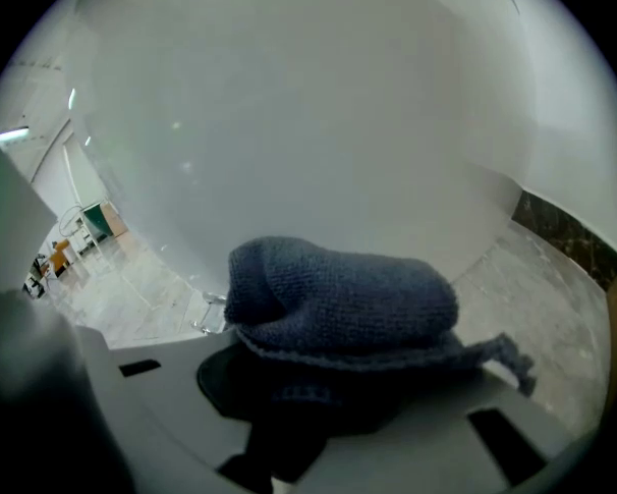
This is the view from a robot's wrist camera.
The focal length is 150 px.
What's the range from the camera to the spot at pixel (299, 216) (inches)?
21.0 inches
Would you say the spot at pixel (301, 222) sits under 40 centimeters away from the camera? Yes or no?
no
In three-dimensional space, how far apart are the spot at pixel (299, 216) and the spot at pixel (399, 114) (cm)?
45.6 centimeters
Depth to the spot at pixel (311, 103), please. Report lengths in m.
0.361 meters
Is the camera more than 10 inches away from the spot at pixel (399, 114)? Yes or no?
yes
